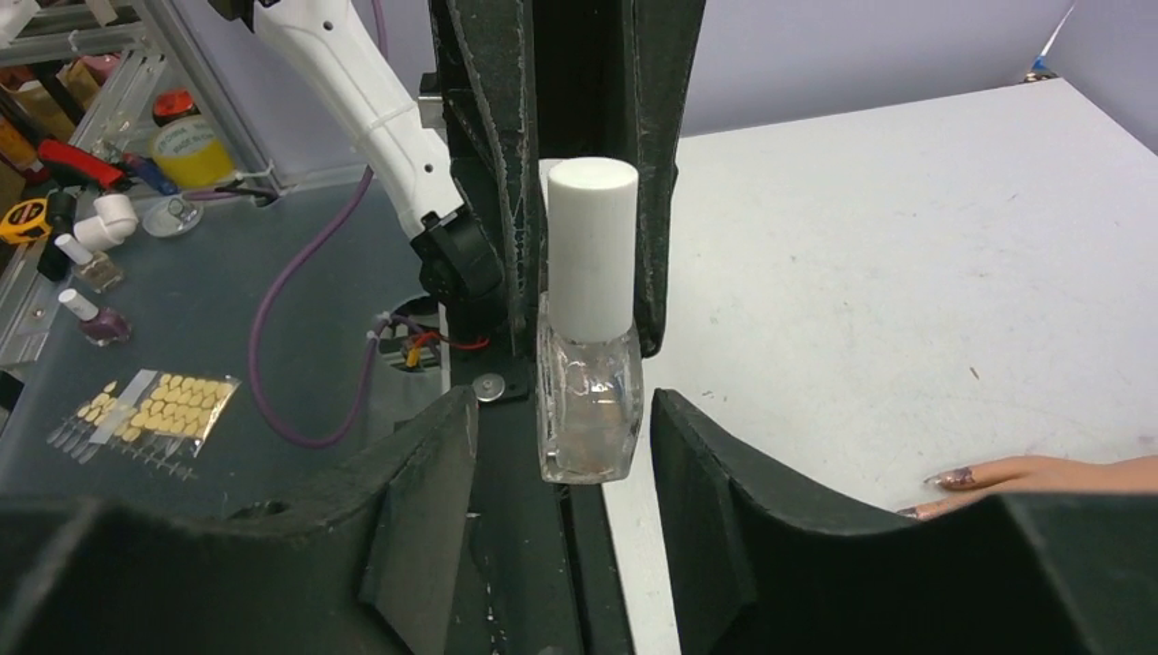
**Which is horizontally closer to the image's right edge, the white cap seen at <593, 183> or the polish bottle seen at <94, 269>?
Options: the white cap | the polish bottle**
the white cap

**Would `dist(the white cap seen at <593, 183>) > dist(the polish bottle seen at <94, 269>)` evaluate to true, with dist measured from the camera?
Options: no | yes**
no

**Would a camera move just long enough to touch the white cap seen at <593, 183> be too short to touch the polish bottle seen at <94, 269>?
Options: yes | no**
yes

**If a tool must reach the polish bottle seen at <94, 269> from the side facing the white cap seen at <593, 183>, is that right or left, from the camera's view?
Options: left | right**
right

